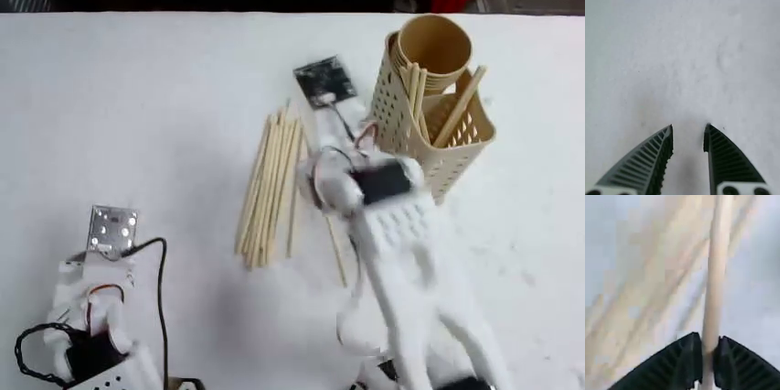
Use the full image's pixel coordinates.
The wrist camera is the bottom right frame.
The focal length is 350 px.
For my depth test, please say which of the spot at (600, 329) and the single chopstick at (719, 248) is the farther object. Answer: It's the spot at (600, 329).
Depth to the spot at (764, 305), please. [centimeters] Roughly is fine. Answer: The depth is 24 centimetres.
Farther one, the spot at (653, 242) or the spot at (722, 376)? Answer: That would be the spot at (653, 242).
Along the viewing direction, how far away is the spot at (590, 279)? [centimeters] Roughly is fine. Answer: Around 26 centimetres.
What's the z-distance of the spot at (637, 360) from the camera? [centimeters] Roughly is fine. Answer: About 25 centimetres.
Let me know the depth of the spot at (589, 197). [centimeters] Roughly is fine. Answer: 26 centimetres or so.
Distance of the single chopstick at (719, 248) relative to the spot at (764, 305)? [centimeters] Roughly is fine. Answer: 13 centimetres or so.
